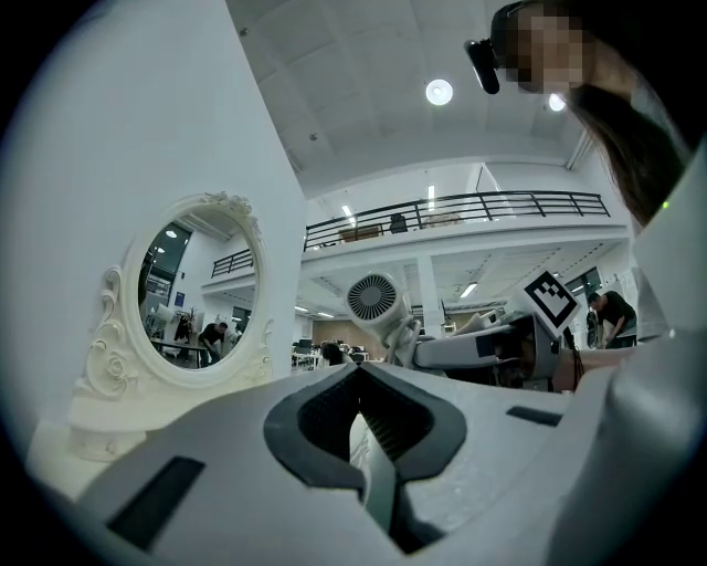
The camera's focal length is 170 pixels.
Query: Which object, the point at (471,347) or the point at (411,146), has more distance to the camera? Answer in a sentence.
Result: Between the point at (471,347) and the point at (411,146), the more distant from the lens is the point at (411,146).
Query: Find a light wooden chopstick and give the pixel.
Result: I don't see a light wooden chopstick.
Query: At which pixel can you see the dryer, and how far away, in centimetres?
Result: (375,300), 18 centimeters
